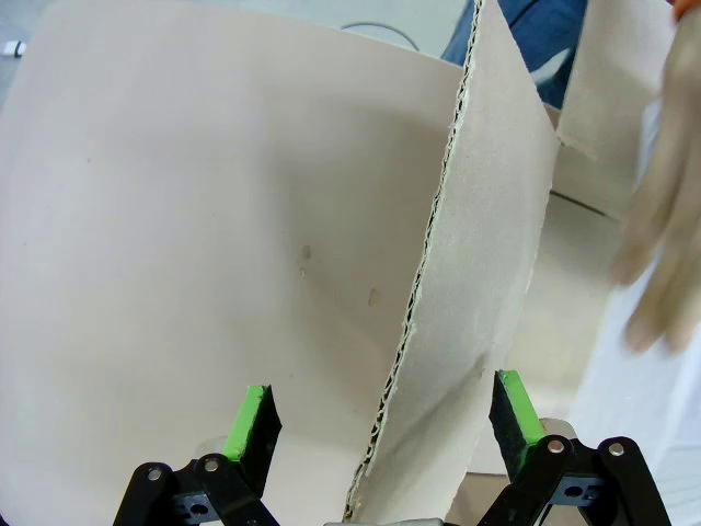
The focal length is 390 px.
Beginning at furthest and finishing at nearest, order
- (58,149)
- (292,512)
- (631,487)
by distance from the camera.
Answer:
1. (292,512)
2. (58,149)
3. (631,487)

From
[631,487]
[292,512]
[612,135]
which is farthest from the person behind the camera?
[292,512]

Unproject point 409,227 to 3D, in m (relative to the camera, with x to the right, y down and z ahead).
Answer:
(0.037, -0.040, 0.283)

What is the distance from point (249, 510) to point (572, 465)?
3.35 inches

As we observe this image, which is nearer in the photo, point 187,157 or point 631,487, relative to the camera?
point 631,487

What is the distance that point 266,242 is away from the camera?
0.273m

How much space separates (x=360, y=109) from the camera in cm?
26.8

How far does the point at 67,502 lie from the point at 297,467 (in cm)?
25.8

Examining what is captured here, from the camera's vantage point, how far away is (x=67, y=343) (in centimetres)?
26.4

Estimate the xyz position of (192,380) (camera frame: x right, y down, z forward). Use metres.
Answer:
(-0.128, 0.075, 0.280)

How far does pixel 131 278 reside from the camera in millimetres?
265

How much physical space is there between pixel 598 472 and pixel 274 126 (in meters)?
0.272

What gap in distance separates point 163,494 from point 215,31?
0.302 meters

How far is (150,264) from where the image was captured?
0.265 meters

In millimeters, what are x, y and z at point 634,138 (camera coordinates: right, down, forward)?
(162, -85, 182)

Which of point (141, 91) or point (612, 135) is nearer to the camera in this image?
point (612, 135)

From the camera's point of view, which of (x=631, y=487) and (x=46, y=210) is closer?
(x=631, y=487)

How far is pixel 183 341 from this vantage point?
0.276m

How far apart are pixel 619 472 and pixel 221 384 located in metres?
0.268

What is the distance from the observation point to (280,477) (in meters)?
0.299

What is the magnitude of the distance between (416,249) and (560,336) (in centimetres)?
15.1

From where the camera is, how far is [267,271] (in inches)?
10.87

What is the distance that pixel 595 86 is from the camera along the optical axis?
0.175 m
